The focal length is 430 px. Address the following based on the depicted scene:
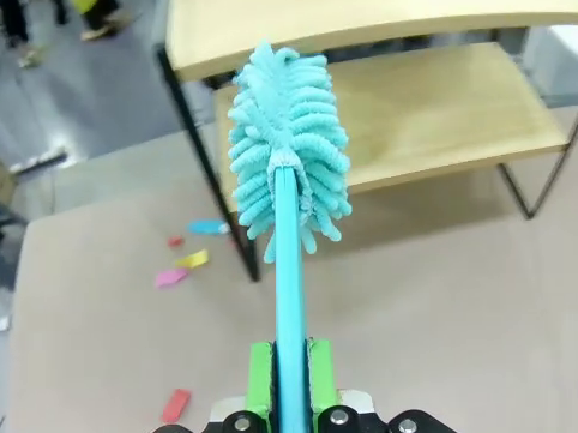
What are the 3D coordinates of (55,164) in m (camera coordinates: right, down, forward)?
(-1.259, -0.296, 2.125)

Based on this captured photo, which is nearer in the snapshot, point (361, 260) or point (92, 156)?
point (361, 260)

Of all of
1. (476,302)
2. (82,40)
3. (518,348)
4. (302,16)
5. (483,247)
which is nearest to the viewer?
(302,16)

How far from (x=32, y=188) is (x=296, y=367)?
92.98 inches

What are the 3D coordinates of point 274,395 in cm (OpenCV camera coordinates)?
(-0.4, 5.3, 12.2)

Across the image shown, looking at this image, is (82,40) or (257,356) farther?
(82,40)

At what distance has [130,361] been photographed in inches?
20.87

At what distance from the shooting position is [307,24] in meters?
0.297

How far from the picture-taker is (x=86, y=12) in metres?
2.713

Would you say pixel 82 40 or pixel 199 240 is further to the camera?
pixel 82 40

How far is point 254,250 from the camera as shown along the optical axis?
59.4 centimetres

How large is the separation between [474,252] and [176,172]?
1.583 meters

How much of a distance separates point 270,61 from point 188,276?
41.1 centimetres

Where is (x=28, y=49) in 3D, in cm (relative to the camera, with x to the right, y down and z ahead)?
(-206.6, -138.3, 289.2)

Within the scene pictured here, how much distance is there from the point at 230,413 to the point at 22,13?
3.713 meters

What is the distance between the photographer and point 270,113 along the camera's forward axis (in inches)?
8.25

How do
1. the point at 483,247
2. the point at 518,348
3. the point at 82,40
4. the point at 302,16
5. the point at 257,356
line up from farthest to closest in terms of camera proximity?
1. the point at 82,40
2. the point at 483,247
3. the point at 518,348
4. the point at 302,16
5. the point at 257,356

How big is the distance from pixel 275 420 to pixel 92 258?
59.4cm

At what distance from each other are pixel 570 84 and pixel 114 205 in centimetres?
117.8

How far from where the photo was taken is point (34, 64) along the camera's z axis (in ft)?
9.431

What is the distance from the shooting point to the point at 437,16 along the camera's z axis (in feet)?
0.938

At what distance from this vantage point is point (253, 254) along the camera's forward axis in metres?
0.582

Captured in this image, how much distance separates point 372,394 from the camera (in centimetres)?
47.2
